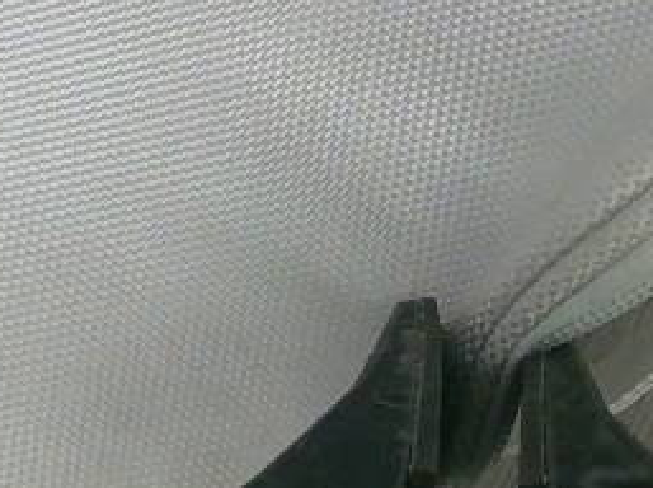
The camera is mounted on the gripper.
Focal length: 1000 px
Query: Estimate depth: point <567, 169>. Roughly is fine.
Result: I'd say 13 centimeters.
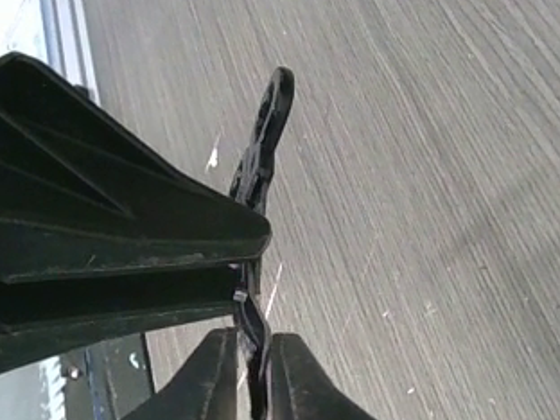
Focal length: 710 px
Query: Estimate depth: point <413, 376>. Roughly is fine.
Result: I'd say 28 centimeters.
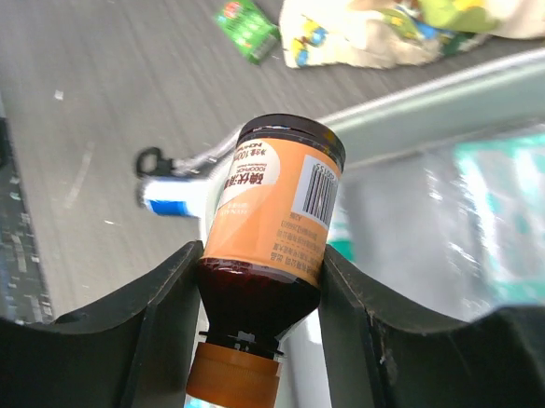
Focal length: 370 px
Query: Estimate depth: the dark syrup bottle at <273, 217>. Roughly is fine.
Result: I'd say 12 centimeters.
